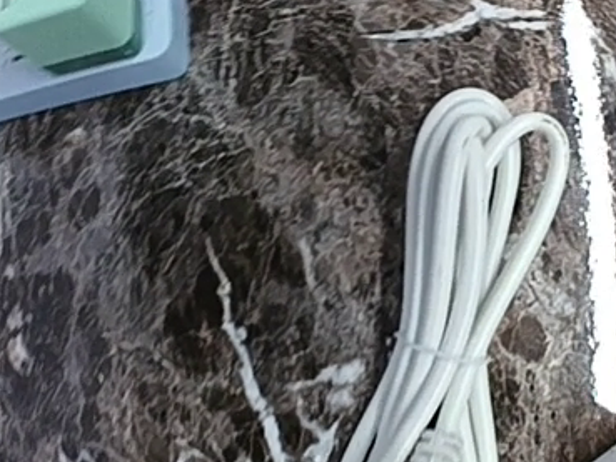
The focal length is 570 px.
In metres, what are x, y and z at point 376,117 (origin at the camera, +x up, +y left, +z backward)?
(0.041, -0.025, -0.204)

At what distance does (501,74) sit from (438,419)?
0.410 ft

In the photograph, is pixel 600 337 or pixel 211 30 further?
pixel 211 30

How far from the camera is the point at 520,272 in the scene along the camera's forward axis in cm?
17.0

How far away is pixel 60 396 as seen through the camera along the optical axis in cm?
21.4

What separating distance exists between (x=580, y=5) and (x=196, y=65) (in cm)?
15.5

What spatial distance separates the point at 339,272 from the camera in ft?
0.66

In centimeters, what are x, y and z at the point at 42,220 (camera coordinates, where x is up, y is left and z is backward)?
(0.3, 11.1, -22.1)

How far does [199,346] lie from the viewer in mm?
207

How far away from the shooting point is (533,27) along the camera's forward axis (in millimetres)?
198

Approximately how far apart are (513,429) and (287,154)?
0.424 feet

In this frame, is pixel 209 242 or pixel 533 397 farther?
pixel 209 242

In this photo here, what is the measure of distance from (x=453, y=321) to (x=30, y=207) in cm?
17.4

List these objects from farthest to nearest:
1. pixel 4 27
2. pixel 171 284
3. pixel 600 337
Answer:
1. pixel 171 284
2. pixel 600 337
3. pixel 4 27

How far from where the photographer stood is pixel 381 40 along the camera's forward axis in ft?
0.68

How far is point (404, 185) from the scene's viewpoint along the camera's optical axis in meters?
0.20

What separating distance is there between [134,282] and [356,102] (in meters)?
0.11

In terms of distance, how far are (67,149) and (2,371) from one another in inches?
3.91

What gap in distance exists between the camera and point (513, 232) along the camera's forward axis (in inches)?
7.63

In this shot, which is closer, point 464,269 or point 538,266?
point 464,269

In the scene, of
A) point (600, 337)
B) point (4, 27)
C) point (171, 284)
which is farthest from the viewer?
point (171, 284)

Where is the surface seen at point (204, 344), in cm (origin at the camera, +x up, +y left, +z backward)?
(-4.2, 3.8, -20.7)

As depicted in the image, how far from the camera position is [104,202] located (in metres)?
0.22
